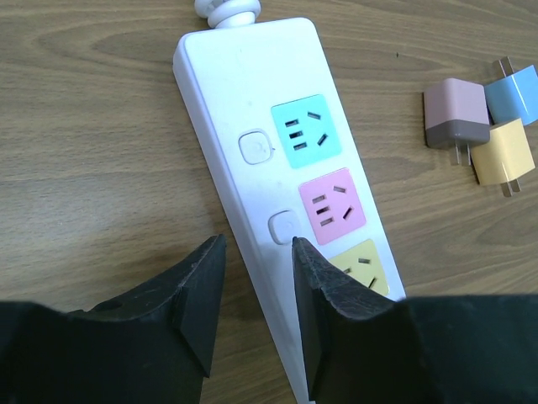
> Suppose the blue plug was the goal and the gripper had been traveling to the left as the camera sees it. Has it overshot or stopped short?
overshot
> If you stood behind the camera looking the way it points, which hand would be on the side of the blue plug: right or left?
right
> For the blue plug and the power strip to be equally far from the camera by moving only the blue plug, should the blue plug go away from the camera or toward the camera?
toward the camera
